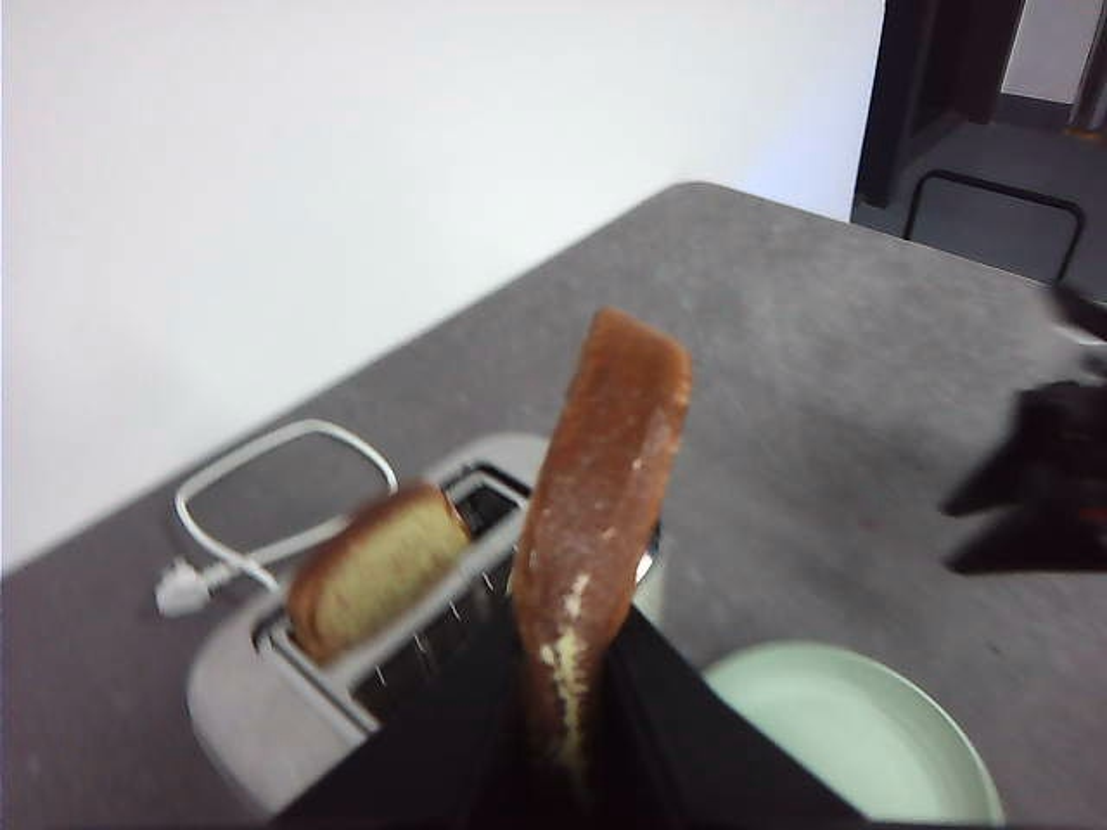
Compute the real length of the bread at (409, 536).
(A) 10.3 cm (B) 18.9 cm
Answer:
A
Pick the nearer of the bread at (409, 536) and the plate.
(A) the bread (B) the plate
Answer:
A
